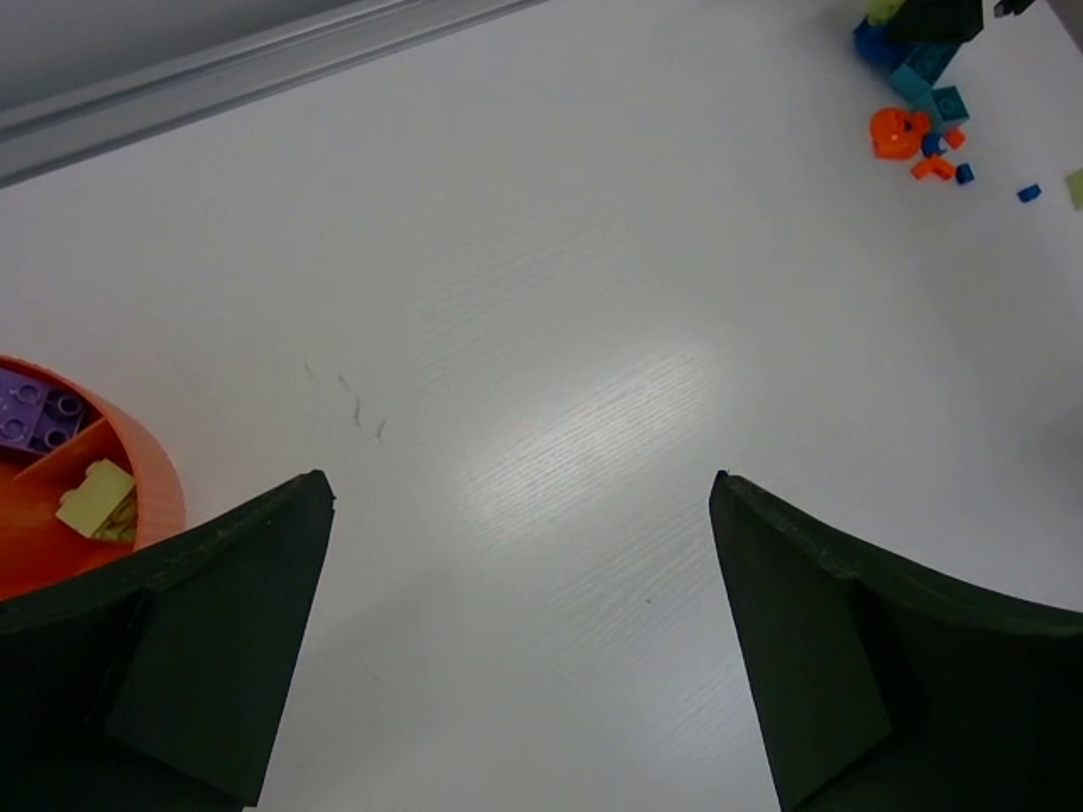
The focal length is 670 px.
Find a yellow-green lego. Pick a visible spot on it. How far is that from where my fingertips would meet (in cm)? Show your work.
Where the fingertips would meet: pixel (517, 489), depth ≈ 14.9 cm
Yellow-green lego: pixel (88, 508), depth ≈ 29.5 cm
Ahead = object depth - fingertip depth = 29.5 - 14.9 = 14.6 cm
Right of the fingertips ≈ -19.9 cm
Down from the fingertips ≈ 2.7 cm
Straight-line distance = √(ahead² + right² + down²) = √(14.6² + (-19.9)² + 2.7²) = 24.8 cm
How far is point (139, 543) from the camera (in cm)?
27.6
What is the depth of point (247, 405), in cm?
39.0
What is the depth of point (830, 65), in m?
0.55
